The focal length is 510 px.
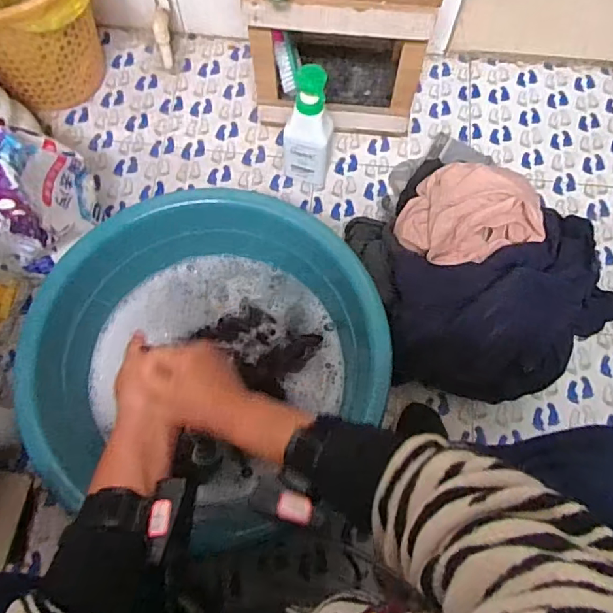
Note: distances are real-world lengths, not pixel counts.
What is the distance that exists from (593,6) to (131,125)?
104.6 cm

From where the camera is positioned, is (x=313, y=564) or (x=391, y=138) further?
(x=391, y=138)

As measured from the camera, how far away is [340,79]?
102.9 cm

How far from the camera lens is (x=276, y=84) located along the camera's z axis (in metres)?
0.939

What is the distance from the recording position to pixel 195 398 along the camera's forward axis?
496 millimetres

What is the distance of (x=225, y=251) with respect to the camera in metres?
0.837

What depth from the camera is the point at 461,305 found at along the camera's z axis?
74.1cm

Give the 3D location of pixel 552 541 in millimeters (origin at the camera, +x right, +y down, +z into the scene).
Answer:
(143, 136, 297)

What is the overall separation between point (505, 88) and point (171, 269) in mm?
767

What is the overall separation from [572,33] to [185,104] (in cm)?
87.3

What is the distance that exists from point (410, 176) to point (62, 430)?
2.364 ft

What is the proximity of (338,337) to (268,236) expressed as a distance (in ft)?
0.635

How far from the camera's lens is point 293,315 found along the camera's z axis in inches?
32.64

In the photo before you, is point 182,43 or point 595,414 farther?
point 182,43

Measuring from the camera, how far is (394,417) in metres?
0.822

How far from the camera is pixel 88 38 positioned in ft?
3.021

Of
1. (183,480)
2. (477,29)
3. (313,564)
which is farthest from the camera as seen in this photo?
(477,29)

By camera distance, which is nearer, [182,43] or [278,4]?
[278,4]

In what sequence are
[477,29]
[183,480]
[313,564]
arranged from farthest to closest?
[477,29] > [313,564] > [183,480]

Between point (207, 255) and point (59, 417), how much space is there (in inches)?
13.21

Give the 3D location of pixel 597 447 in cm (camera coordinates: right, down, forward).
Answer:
(23.6, 11.5, 41.5)

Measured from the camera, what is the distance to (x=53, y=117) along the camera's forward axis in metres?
0.995

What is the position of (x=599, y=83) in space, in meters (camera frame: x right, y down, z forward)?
(0.604, -0.460, 1.056)
